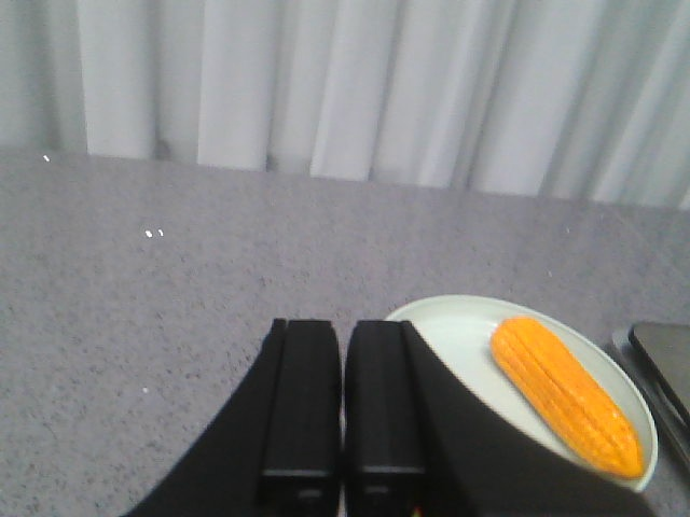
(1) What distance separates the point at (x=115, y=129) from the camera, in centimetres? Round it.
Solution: 67 centimetres
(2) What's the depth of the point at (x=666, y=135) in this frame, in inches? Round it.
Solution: 28 inches
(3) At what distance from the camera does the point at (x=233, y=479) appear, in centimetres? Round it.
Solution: 7 centimetres
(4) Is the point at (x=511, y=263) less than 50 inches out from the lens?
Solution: Yes
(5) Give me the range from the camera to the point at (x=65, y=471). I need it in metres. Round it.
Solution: 0.31 metres
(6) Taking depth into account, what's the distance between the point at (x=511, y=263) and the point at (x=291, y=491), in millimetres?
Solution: 529 millimetres
